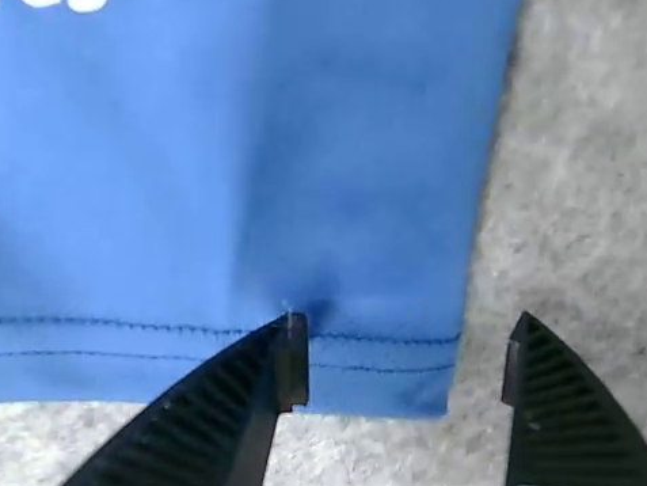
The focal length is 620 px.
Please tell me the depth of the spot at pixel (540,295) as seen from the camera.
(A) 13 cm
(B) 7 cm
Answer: A
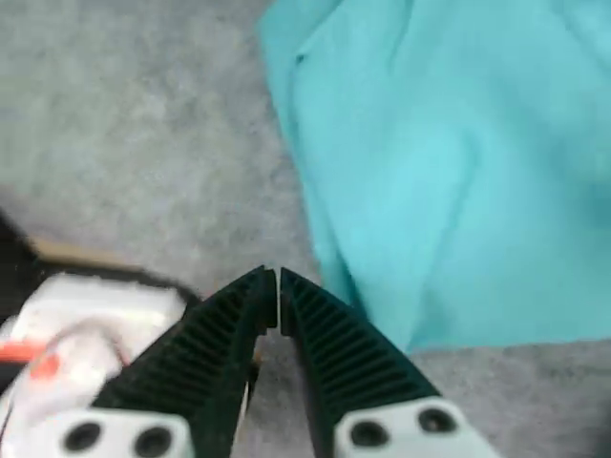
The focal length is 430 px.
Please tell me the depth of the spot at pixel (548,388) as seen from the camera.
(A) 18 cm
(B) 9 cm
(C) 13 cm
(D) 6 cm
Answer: A
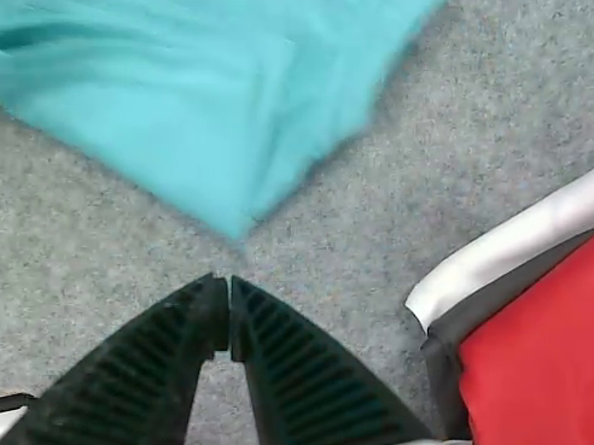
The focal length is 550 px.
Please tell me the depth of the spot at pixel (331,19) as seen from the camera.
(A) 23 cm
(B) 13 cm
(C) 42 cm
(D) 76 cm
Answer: A
